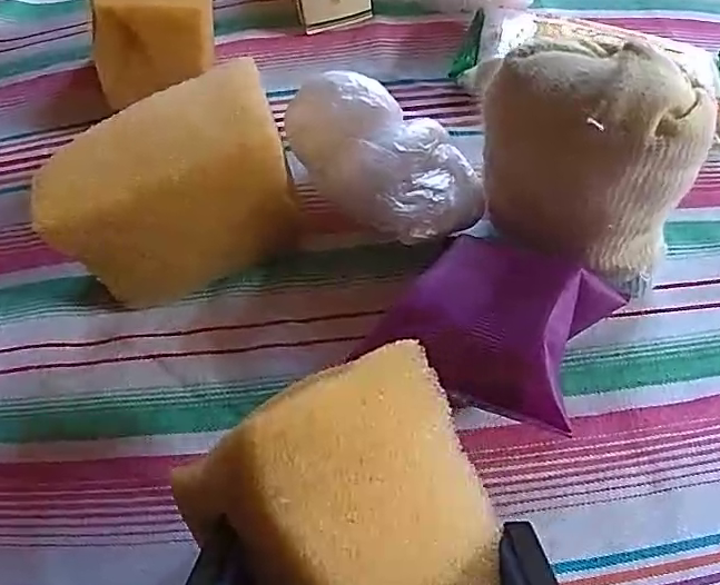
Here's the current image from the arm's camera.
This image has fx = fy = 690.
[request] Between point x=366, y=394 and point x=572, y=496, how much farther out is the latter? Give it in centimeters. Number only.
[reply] 5.9
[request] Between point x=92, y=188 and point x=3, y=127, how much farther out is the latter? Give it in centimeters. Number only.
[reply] 10.1
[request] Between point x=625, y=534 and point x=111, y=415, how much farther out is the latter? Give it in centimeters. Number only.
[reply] 2.8
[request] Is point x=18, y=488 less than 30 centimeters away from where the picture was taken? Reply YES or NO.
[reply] YES.
